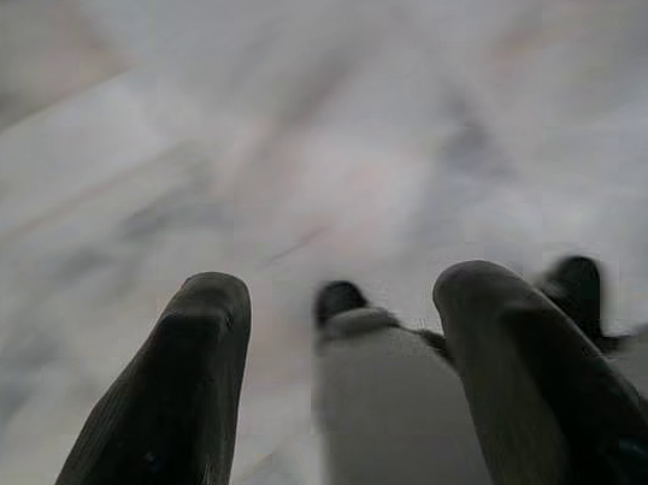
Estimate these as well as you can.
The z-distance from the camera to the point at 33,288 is 24.1in.
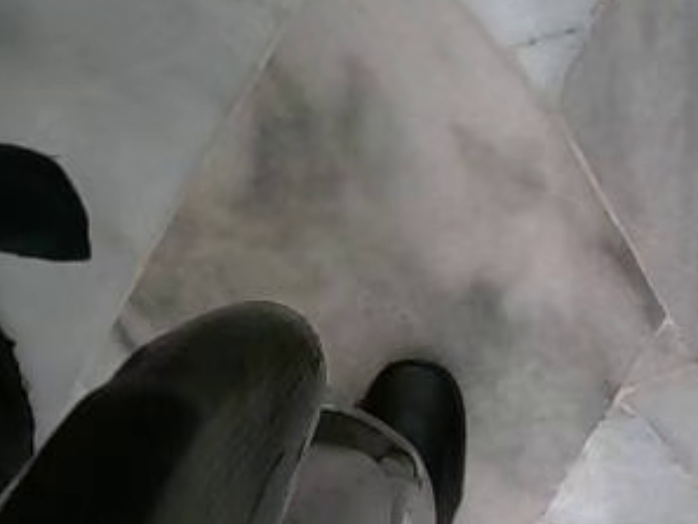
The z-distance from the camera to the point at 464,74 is 25.2in.
